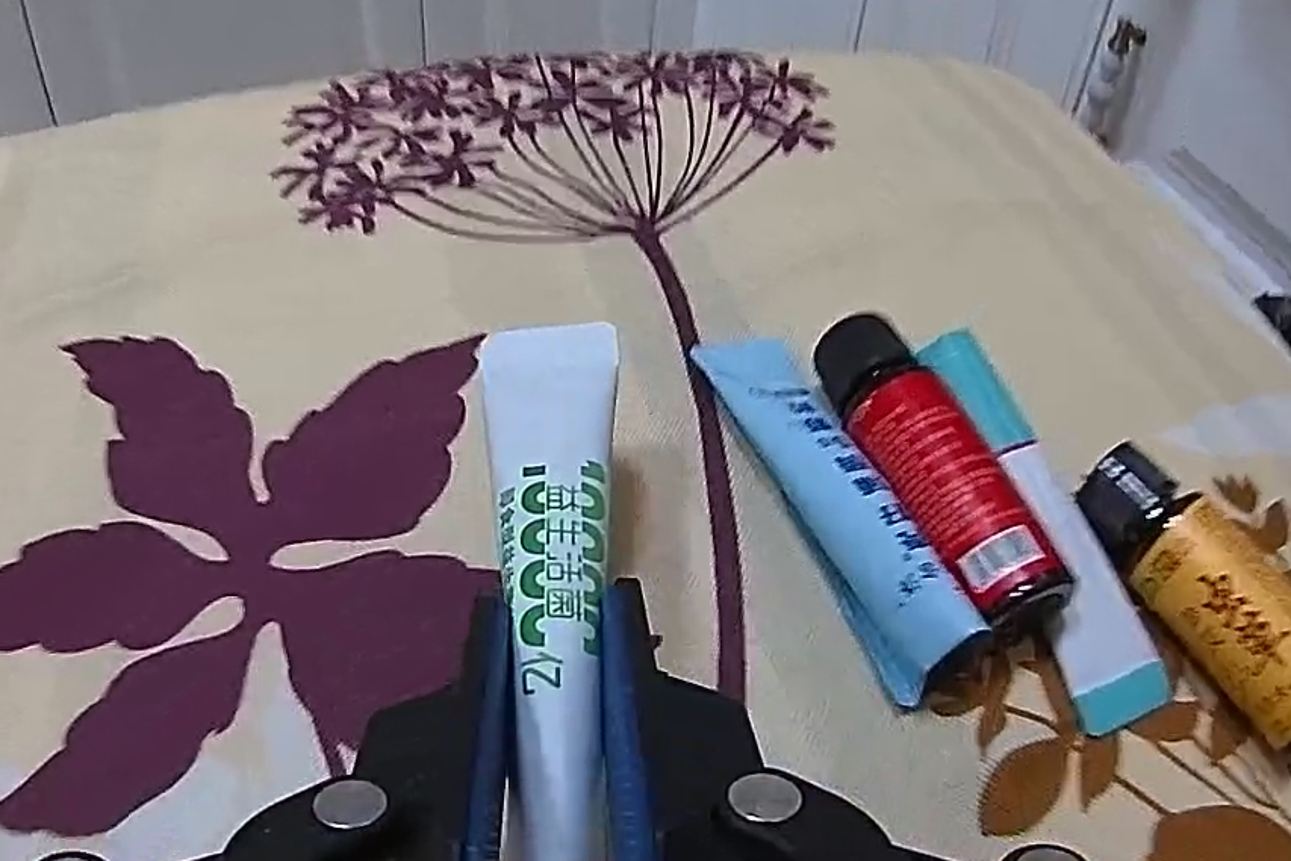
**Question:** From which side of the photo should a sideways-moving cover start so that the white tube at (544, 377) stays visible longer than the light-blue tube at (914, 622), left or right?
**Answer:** Right

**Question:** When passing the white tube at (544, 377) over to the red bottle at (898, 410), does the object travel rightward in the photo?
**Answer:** Yes

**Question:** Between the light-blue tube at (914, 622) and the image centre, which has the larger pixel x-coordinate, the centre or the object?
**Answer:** The object

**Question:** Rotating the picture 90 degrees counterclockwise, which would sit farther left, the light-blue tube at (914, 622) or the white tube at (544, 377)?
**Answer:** The white tube

